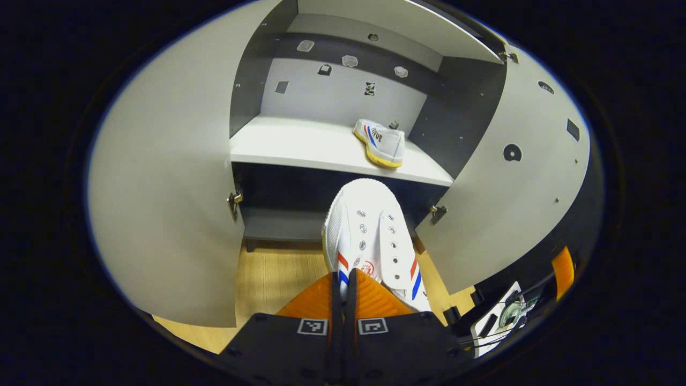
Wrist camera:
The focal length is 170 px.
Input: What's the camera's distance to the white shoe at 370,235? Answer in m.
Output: Estimated at 0.157 metres.
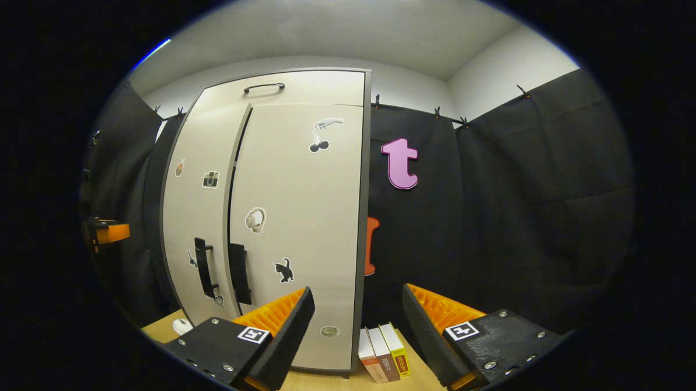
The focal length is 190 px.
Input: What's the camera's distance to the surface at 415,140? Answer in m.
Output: Estimated at 0.901 metres.
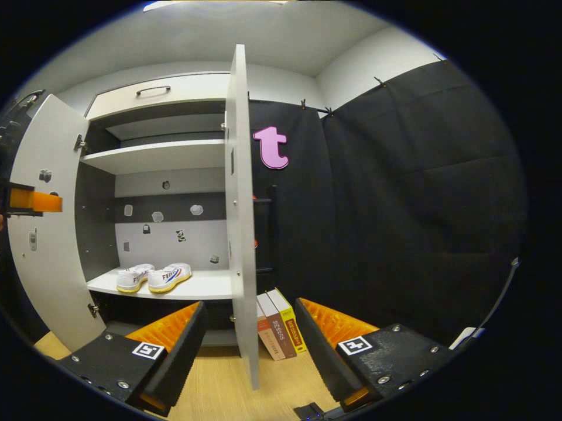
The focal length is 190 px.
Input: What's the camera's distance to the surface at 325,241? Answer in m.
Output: Estimated at 0.998 metres.
